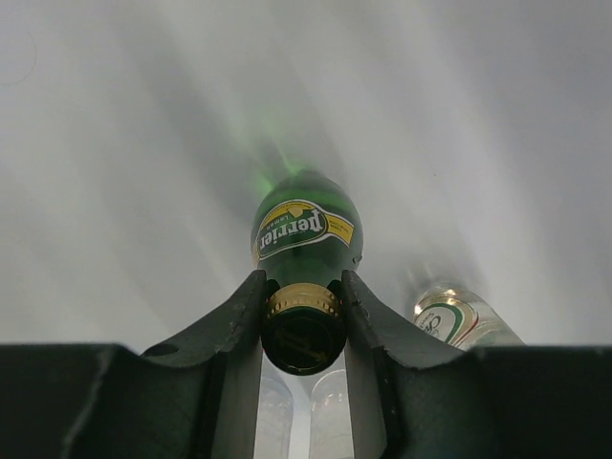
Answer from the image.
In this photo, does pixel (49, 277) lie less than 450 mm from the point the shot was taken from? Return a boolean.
true

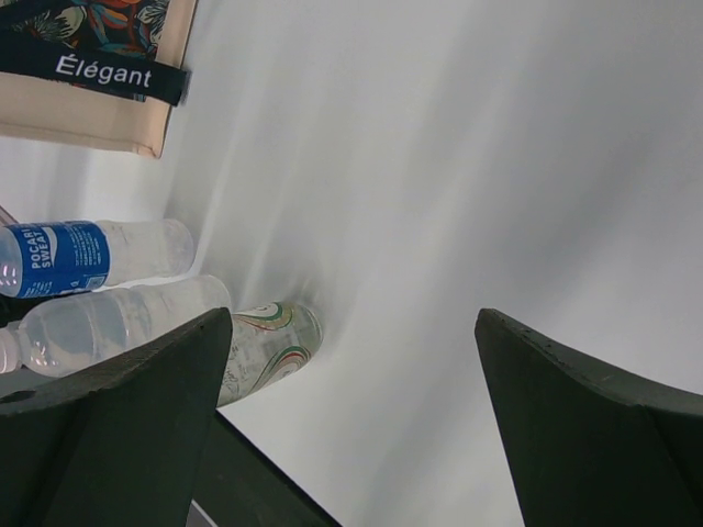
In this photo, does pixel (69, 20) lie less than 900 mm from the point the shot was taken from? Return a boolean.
true

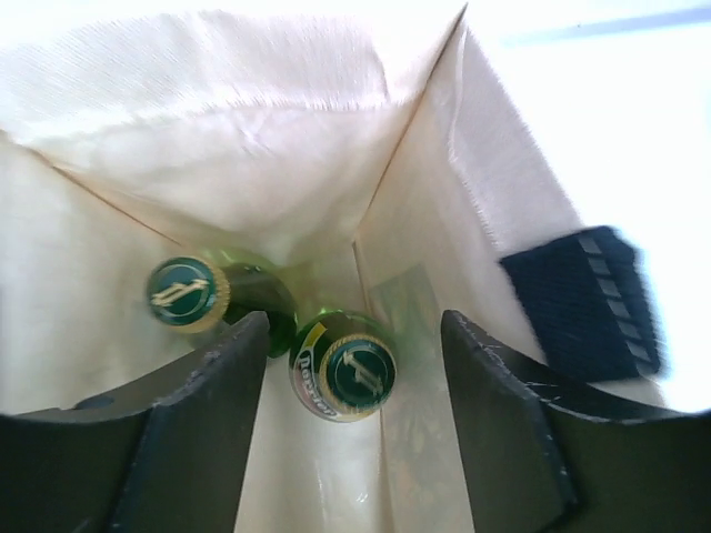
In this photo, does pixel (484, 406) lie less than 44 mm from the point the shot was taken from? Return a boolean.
false

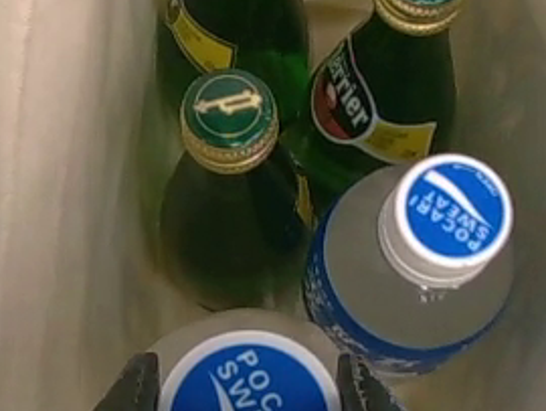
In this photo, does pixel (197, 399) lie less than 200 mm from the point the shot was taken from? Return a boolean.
true

